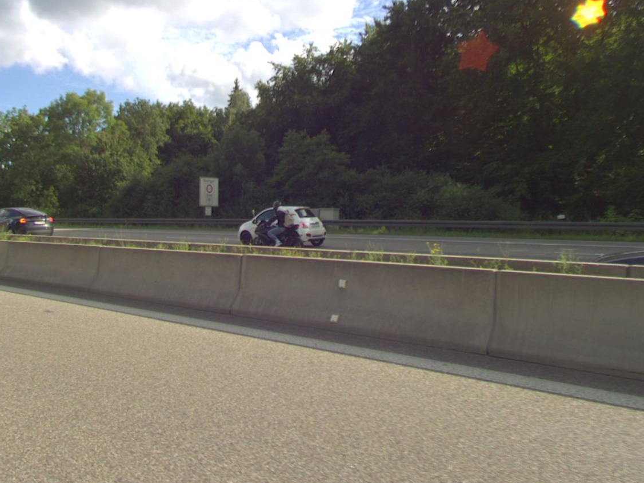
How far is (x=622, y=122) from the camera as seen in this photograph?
110 feet

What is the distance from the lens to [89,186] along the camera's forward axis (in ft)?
174

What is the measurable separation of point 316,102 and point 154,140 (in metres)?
28.9

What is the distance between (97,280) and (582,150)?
34.1 m

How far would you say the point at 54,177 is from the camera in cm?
5845

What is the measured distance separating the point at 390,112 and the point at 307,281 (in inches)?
1620

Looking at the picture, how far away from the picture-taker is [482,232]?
28.3 metres

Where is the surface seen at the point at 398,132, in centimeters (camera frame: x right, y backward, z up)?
(617, -4775, 880)

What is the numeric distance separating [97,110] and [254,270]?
57.0m

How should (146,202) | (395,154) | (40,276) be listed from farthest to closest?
1. (146,202)
2. (395,154)
3. (40,276)

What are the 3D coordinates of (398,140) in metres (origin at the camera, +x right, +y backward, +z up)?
(5.65, -43.48, 7.36)

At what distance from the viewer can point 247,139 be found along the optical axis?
43.6m

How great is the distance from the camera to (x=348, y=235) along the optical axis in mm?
19830

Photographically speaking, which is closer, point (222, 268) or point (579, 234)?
point (222, 268)

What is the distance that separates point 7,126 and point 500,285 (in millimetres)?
81127

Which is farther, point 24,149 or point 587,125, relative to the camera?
point 24,149

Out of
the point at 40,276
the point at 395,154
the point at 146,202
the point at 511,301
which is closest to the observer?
the point at 511,301

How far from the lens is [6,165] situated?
6828cm

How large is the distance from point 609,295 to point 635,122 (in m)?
38.2

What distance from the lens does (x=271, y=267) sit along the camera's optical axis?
25.1 feet

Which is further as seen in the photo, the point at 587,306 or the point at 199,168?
the point at 199,168

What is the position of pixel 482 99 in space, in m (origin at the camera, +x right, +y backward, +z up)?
(11.12, -41.18, 9.71)

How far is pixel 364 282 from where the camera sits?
685cm
